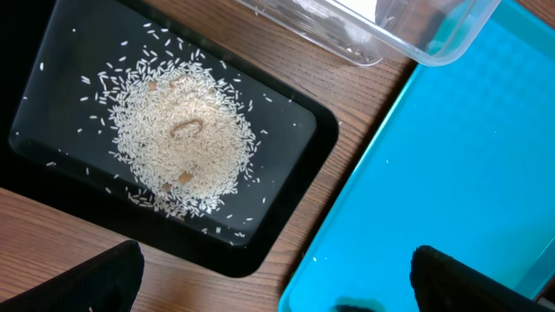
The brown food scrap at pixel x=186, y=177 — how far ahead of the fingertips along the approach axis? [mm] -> 167 mm
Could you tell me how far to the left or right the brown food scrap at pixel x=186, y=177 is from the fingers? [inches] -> left by 3.5 in
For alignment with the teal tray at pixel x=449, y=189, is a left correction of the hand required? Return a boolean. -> false
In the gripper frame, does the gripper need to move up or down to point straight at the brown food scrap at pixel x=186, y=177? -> down
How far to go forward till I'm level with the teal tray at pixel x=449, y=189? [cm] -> 19.7 cm
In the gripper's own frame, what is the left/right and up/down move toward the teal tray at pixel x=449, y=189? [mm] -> right by 193 mm, then down by 100 mm
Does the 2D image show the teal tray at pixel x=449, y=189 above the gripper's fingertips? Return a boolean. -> true
